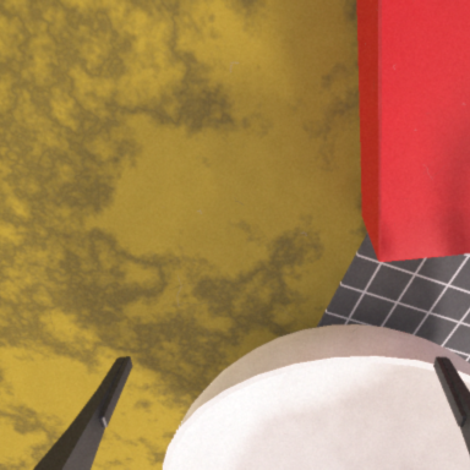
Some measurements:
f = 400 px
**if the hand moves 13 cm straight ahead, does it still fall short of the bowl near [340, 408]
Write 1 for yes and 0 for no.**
0

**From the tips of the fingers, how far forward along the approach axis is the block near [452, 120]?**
Looks like 2.3 cm.

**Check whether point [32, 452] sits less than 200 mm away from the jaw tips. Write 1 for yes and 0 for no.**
0

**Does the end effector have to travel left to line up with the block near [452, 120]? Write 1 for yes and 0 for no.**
0

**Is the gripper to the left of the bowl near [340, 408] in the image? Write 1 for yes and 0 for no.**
1

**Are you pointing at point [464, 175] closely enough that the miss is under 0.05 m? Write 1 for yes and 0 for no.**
0

